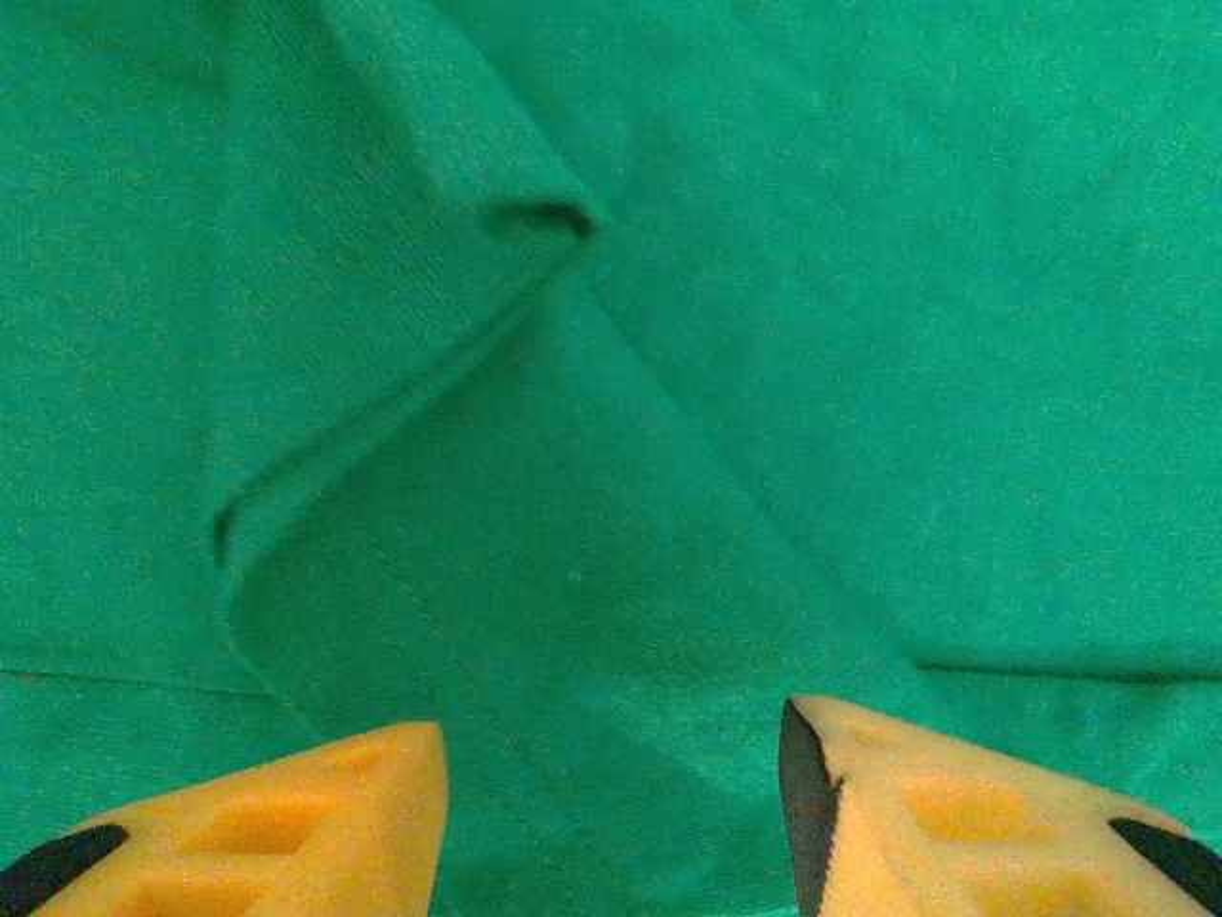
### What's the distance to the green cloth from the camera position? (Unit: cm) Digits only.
10.5

